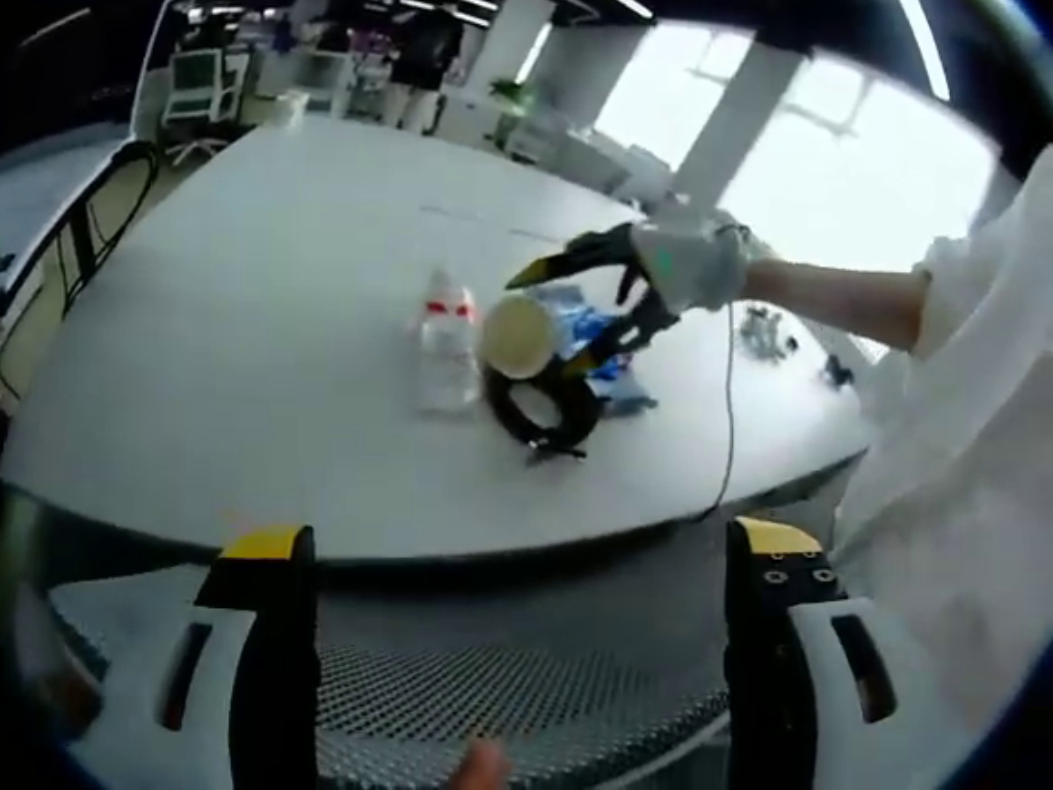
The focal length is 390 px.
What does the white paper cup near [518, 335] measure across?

roughly 7.0 centimeters

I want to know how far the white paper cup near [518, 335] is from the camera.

roughly 34.4 centimeters

